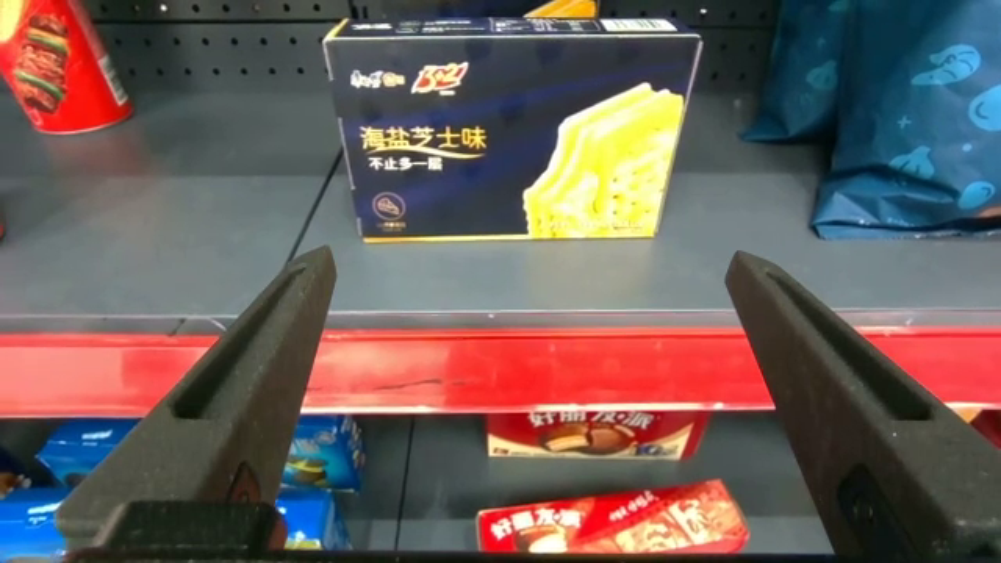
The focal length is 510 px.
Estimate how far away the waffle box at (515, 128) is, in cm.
30.7
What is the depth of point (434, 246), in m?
0.338
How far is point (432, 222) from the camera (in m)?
0.341
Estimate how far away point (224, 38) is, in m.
0.530
